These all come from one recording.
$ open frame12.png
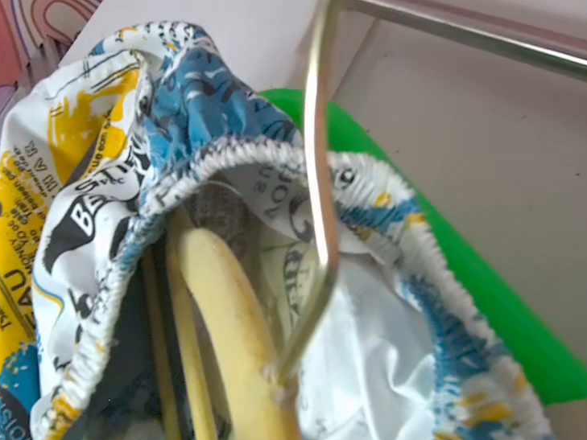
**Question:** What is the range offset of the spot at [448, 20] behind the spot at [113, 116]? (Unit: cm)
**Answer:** By about 12.9 centimetres.

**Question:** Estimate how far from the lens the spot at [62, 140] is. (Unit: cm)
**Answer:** It's 19.1 centimetres away.

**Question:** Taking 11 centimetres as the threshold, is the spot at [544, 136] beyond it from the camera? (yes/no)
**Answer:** Yes

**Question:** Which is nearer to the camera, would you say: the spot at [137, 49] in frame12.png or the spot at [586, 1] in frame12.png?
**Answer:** The closer one is the spot at [137, 49] in frame12.png.

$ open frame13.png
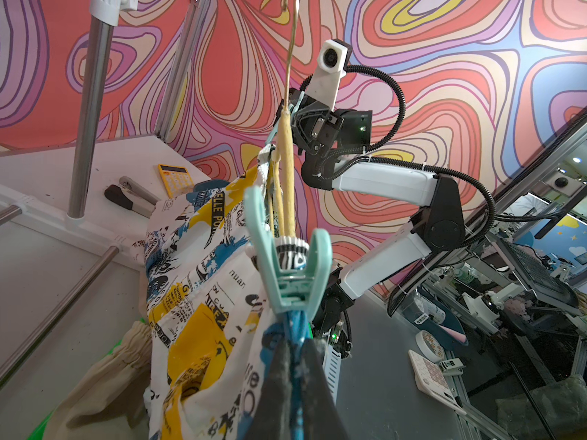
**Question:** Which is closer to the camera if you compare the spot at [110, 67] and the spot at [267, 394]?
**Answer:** The nearer one is the spot at [267, 394].

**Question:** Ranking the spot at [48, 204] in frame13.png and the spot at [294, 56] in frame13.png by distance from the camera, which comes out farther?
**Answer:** Looks like the spot at [294, 56] in frame13.png.

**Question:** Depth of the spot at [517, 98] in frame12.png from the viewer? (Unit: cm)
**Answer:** The depth is 28.1 centimetres.

